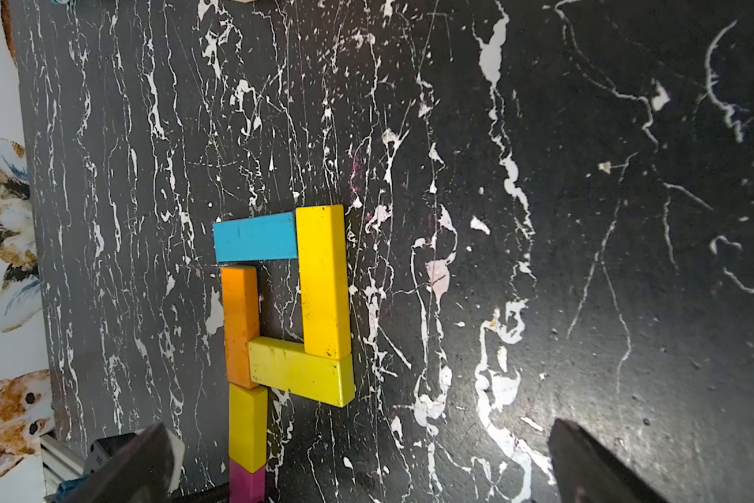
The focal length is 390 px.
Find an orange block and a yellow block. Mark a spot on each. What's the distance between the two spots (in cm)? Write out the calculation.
Orange block: at (240, 276), depth ≈ 29.4 cm
Yellow block: at (313, 377), depth ≈ 25.6 cm
Gap across the image ≈ 8.3 cm
Depth gap = 29.4 - 25.6 = 3.8 cm
Distance = √(gap across the image² + depth gap²) = √(8.3² + 3.8²) = 9.1 cm
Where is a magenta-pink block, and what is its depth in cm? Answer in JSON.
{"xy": [248, 485], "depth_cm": 30.7}
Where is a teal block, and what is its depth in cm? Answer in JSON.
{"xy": [259, 237], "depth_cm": 27.6}
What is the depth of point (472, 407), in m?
0.209
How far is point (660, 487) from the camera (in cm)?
16.3
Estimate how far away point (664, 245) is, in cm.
15.6
